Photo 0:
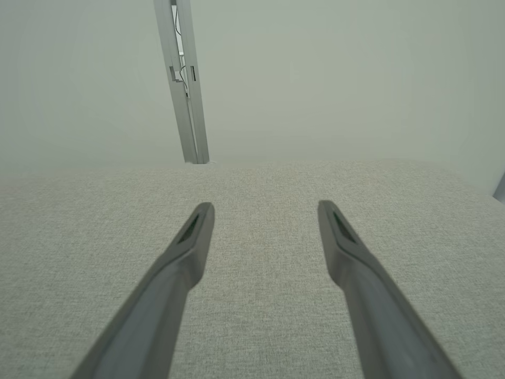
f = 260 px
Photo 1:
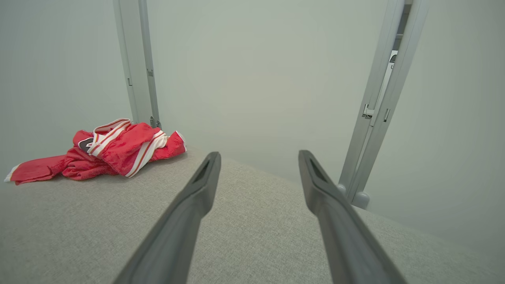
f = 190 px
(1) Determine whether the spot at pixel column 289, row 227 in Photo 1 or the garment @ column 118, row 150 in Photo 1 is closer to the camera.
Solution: The spot at pixel column 289, row 227 in Photo 1
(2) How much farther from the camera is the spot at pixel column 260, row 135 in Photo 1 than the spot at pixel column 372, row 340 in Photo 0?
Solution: 67.6 centimetres
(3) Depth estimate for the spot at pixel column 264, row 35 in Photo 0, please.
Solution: 61.4 centimetres
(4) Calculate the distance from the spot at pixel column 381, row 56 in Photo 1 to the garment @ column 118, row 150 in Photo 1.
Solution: 61.7 centimetres
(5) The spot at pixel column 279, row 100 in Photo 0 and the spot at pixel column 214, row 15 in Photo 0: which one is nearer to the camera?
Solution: The spot at pixel column 214, row 15 in Photo 0
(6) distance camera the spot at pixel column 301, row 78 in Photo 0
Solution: 66.2 centimetres
